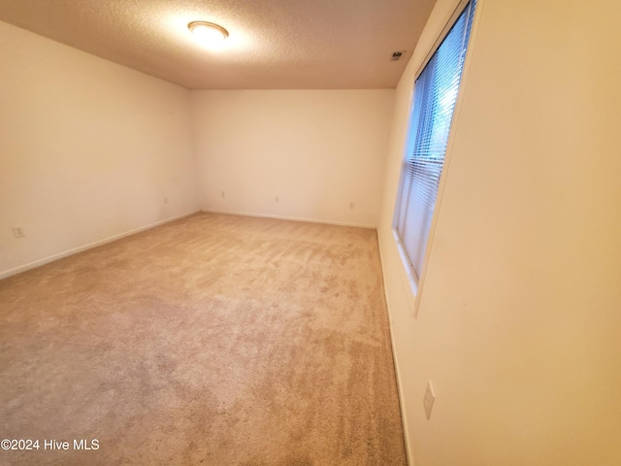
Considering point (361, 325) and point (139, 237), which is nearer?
point (361, 325)

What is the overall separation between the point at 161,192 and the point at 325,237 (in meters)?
3.09

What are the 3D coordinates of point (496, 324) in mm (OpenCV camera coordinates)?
(446, 220, 555)

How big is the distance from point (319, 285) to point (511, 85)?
7.15 feet

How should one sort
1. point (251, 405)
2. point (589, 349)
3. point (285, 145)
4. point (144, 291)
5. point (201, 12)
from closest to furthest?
point (589, 349), point (251, 405), point (201, 12), point (144, 291), point (285, 145)

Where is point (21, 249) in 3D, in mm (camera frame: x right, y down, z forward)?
(-3143, 185, 2516)

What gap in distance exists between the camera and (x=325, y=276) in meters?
2.71

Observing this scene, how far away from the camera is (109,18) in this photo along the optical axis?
6.63ft

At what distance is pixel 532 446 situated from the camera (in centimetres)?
42

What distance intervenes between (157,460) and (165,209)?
4140 mm

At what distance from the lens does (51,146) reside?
265 cm

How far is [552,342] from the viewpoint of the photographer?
0.40 meters

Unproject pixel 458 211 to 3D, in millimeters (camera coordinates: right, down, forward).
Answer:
(538, -79, 840)

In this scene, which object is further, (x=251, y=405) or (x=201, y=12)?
(x=201, y=12)

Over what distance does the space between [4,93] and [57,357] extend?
266 centimetres

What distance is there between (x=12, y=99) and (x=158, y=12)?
186cm

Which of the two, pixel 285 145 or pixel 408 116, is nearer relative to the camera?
pixel 408 116

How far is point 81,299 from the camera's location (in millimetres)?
2113

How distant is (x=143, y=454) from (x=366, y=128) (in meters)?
4.56

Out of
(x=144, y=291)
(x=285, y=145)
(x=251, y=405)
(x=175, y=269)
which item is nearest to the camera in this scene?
(x=251, y=405)

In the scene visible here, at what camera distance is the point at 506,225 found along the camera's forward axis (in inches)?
21.9

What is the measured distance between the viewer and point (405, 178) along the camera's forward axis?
2.40 m

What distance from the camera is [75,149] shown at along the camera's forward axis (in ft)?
9.38
